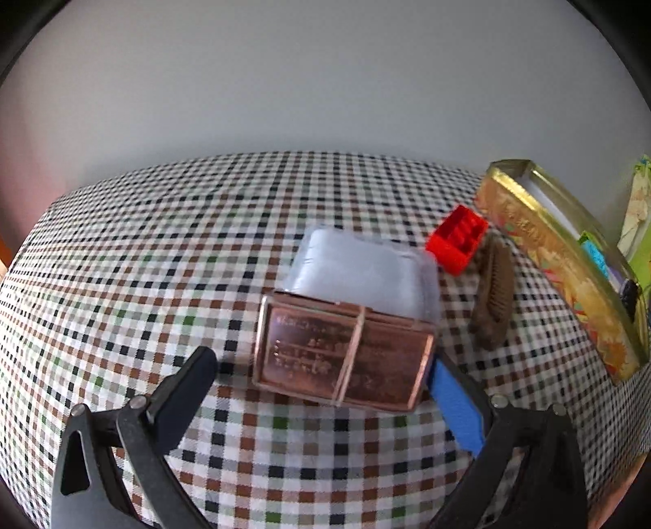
The spot at (455, 180) is further than the spot at (340, 219) by how much? Round it. 7 centimeters
Would you say the spot at (133, 329) sits under 7 centimeters away from the camera? No
Taking depth into account, what's the distance between the spot at (499, 212) and the spot at (455, 180)? Round it. 8 centimeters
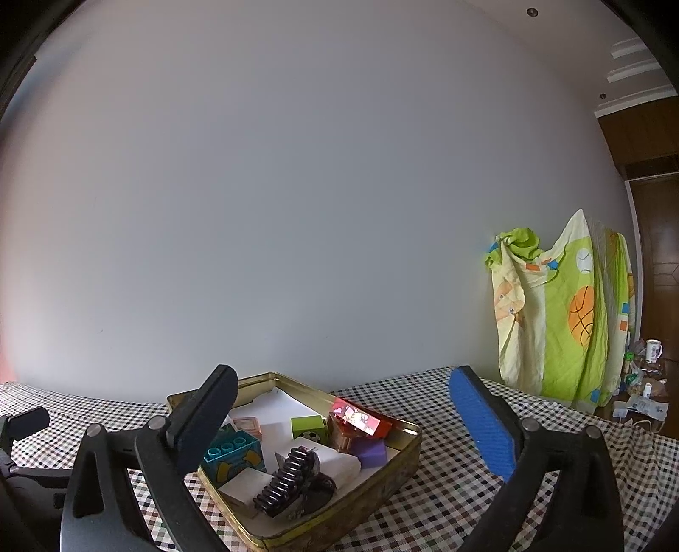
The spot at (239, 184) is further than the spot at (396, 509) by how much? Round it. 22 centimeters
Would you say the spot at (216, 330) sits under 86 centimeters away from the camera? Yes
Taking depth into account, what's the distance between the spot at (396, 509) and the spot at (216, 330)? Round it. 36 centimeters
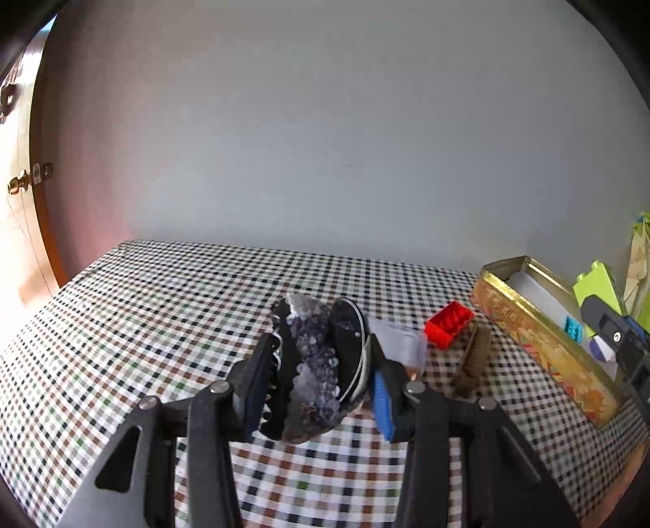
The spot at (332, 222) is further than the spot at (206, 405) by how much? Round it. 30 centimeters
Would you say the spot at (471, 183) sits under 62 centimeters away from the camera? Yes
Taking depth into account, what's the distance between the spot at (206, 405) and the spot at (213, 332)? Round it. 16 centimeters
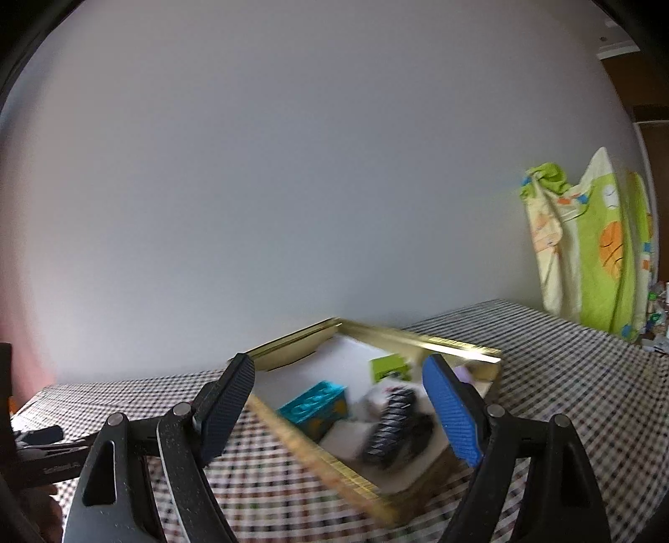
Would you say the spot at (174, 100) sits under 20 centimeters away from the camera? No
Taking depth into account, what's the distance between the spot at (334, 298) and the spot at (367, 143)? Round it. 27 centimeters
